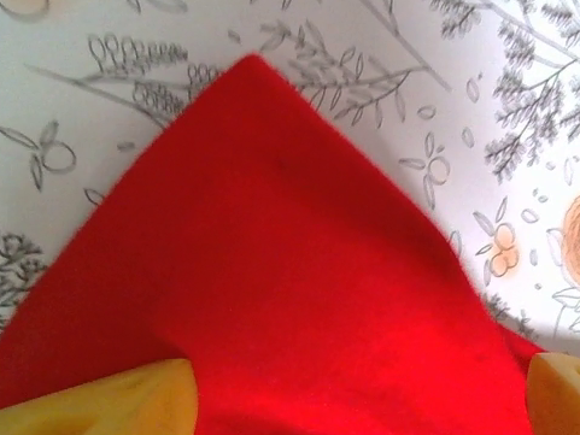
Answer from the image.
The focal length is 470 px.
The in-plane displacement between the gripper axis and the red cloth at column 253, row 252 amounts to 2.5 centimeters left and 1.4 centimeters up.
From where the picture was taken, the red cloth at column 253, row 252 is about 10.9 centimeters away.
